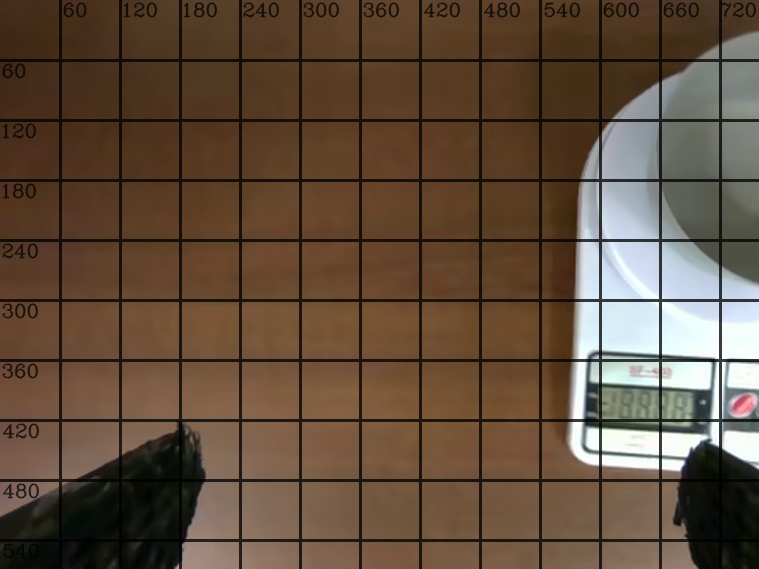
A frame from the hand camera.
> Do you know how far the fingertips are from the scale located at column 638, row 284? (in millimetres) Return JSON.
{"estimate_mm": 203}
